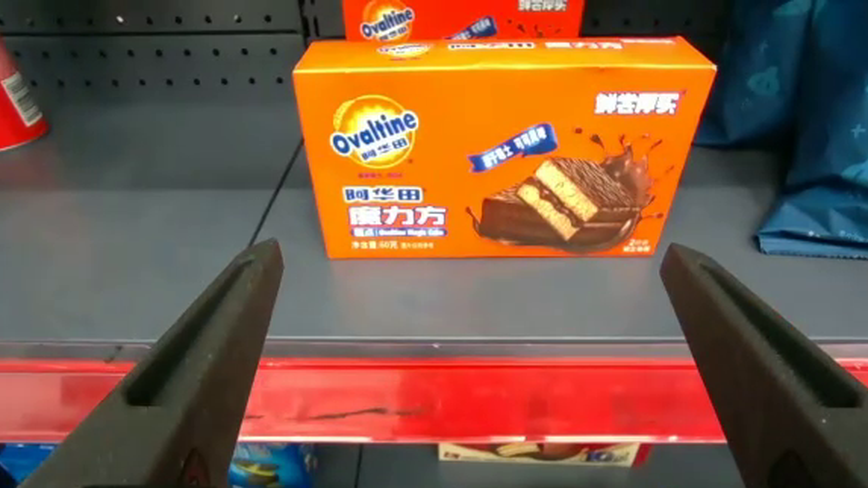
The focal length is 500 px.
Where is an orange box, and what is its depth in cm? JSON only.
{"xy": [497, 149], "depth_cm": 23.8}
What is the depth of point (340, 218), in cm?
26.4
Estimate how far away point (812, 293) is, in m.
0.256
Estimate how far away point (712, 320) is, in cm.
10.1
